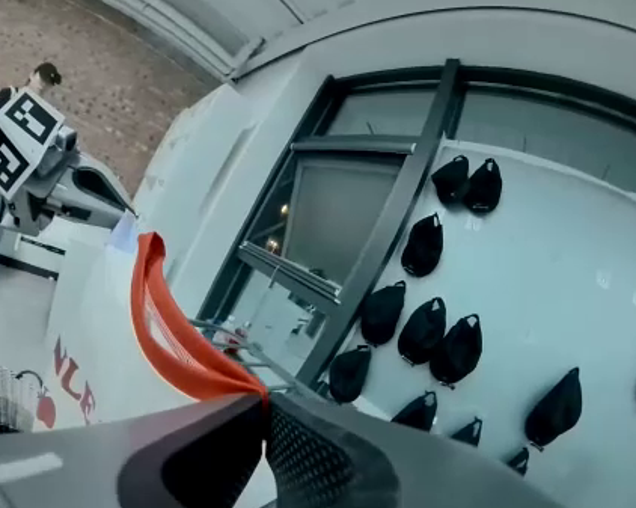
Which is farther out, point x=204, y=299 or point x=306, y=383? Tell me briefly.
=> Point x=204, y=299 is further away.
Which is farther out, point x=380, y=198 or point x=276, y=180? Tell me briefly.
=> Point x=276, y=180 is further away.
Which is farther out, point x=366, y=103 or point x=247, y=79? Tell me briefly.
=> Point x=247, y=79 is further away.
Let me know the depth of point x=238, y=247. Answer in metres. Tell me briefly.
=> 1.45 m from the camera.
